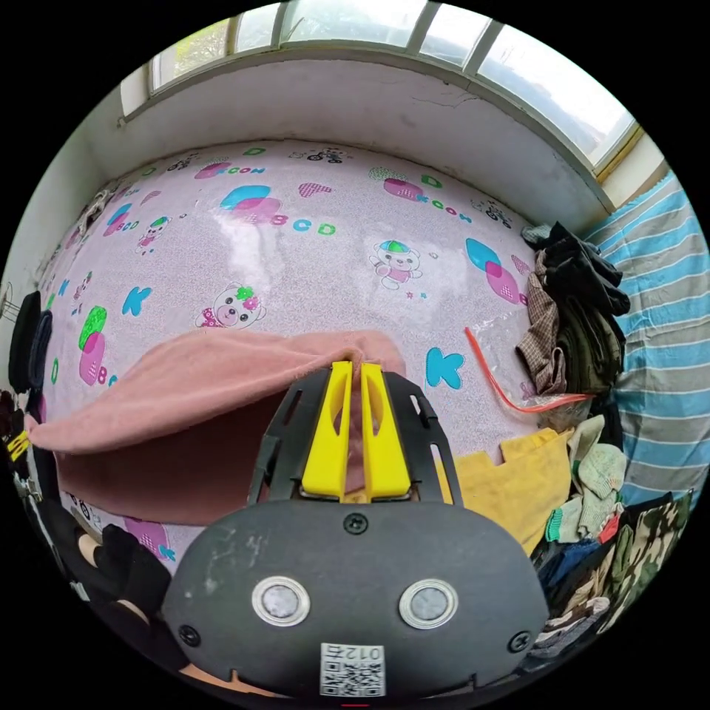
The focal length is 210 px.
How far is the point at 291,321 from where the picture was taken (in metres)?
0.32

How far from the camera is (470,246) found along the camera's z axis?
1.486 feet

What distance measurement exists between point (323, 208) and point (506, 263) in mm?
528

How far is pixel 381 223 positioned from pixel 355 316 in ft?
0.85

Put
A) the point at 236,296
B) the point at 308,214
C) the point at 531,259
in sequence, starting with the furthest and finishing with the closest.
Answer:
the point at 531,259 → the point at 308,214 → the point at 236,296

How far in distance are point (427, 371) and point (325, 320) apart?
0.19 meters

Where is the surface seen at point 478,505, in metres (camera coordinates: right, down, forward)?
(0.184, 0.214, 0.235)

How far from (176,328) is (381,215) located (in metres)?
0.50

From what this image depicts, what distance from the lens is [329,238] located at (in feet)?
1.24

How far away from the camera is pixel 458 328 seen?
37.0 centimetres

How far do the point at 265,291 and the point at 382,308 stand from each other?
0.21 meters

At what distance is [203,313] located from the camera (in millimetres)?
294

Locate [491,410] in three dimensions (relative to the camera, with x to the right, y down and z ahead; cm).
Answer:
(25.6, 9.1, 33.8)

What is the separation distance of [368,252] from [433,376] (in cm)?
27.0

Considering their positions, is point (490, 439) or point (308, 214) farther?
point (308, 214)

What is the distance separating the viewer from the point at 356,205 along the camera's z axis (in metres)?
0.42

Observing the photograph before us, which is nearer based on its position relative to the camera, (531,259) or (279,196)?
(279,196)

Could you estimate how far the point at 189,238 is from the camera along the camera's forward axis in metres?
0.33

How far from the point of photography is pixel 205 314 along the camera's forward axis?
0.967 feet

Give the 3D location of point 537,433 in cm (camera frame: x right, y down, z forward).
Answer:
(39.7, 15.4, 33.5)

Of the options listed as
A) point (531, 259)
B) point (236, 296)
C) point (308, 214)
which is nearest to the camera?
point (236, 296)

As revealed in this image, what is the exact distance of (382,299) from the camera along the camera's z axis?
356 millimetres
